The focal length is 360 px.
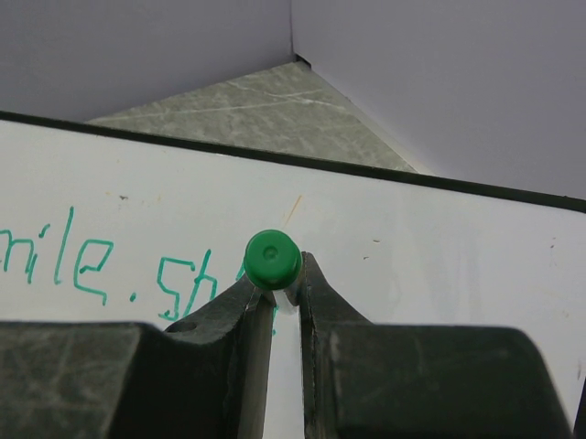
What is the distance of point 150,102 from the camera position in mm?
648

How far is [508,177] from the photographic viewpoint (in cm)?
40.1

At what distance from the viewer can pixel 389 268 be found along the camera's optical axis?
0.607ft

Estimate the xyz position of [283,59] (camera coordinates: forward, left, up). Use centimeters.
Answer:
(73.3, 3.4, 32.2)

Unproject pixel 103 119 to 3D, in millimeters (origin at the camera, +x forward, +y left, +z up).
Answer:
(588, 324, 162)

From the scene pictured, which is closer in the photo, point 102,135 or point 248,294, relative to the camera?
point 248,294

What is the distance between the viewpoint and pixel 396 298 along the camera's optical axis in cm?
18.3

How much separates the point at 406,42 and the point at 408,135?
12.5 centimetres

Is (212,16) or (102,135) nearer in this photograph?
(102,135)

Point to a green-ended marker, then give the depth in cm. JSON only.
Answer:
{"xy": [272, 259], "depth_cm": 9.4}

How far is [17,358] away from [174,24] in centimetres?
67.6

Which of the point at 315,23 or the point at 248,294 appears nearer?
the point at 248,294

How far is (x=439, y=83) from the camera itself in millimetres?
435

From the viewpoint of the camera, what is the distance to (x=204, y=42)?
0.63 m

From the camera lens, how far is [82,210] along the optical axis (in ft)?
0.69

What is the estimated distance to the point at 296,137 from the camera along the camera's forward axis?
1.770 ft

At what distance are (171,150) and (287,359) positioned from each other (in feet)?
0.44

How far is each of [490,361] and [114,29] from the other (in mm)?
677
